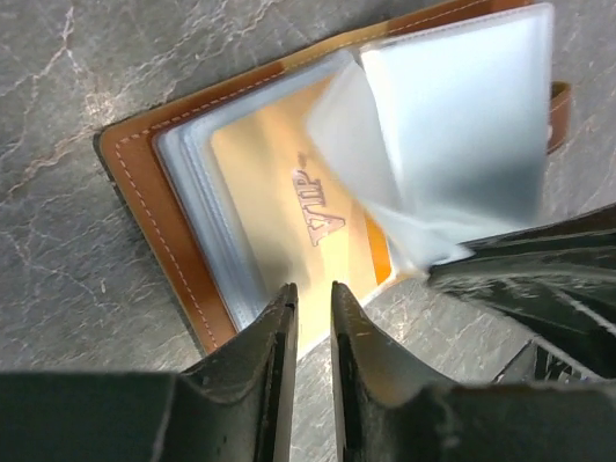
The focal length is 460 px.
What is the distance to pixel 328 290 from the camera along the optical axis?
16.7 centimetres

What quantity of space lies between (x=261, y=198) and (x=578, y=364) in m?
0.127

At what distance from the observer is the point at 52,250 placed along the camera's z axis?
114 millimetres

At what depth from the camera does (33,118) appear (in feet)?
0.342

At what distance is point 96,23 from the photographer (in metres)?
0.107

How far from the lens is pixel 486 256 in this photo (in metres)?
0.150

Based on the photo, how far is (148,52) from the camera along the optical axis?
0.381ft

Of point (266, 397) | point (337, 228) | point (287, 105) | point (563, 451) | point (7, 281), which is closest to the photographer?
point (563, 451)

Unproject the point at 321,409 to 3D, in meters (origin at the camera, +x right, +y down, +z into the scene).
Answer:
(0.006, 0.080, 0.203)

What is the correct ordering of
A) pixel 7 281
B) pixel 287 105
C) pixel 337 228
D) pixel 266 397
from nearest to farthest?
1. pixel 266 397
2. pixel 7 281
3. pixel 287 105
4. pixel 337 228

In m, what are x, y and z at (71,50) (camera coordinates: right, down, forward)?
(-0.054, -0.042, 0.105)

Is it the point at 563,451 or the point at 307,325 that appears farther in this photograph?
the point at 307,325

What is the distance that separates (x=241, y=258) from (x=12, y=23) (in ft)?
0.260

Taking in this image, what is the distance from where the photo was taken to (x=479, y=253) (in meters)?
0.151

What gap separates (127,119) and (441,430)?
10.9 centimetres

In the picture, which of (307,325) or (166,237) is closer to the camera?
(166,237)

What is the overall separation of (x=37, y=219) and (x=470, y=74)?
140 mm

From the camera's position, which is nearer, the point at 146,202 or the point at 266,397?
the point at 266,397

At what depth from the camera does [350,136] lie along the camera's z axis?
0.506 ft

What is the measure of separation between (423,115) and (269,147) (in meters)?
0.061

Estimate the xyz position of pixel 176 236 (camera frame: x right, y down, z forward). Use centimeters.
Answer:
(-3.7, 0.2, 12.9)

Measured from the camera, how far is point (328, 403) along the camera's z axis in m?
0.205

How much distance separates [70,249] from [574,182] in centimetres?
32.9
